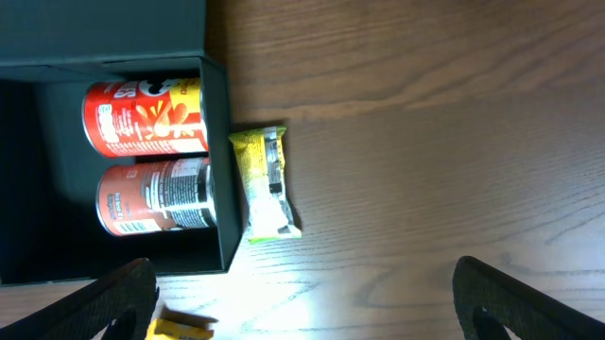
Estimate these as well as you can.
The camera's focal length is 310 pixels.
Counting only the direction the gripper points, the long yellow packet seen at [257, 143] is ahead of the jaw tips by 21.5 cm.
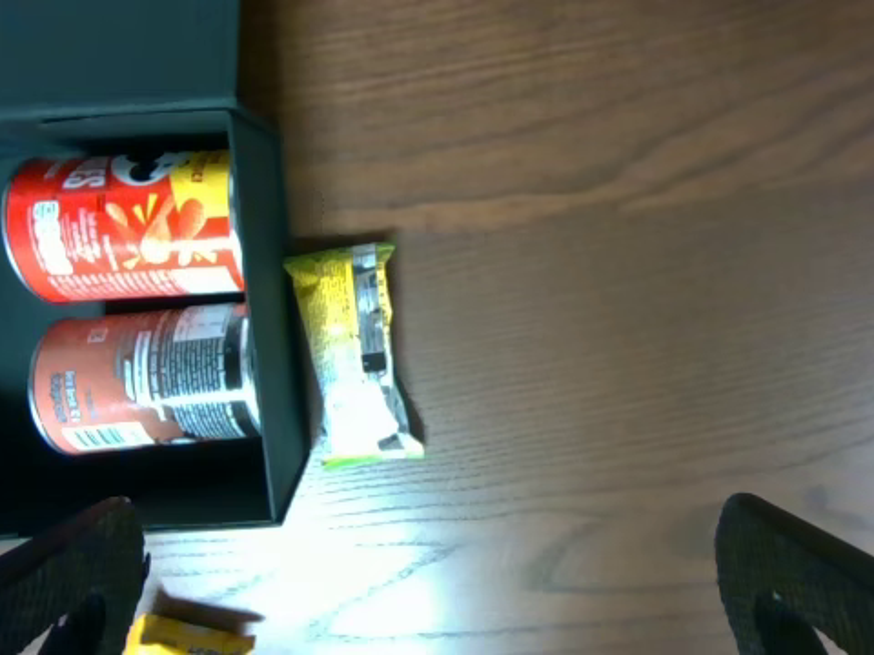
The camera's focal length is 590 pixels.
Counting only the direction the gripper points, the long yellow packet seen at [339, 275] is ahead of the jaw tips by 21.5 cm.
